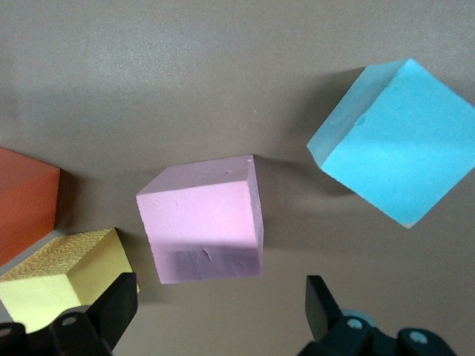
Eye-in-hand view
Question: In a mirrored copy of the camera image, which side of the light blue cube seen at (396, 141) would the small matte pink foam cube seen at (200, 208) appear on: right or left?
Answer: right

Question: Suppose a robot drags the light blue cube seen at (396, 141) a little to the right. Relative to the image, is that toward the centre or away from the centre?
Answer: away from the centre

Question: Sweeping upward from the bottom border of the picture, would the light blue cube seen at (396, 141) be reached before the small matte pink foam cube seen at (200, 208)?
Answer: no

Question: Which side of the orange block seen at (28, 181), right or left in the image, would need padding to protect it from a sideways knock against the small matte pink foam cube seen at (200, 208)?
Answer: right

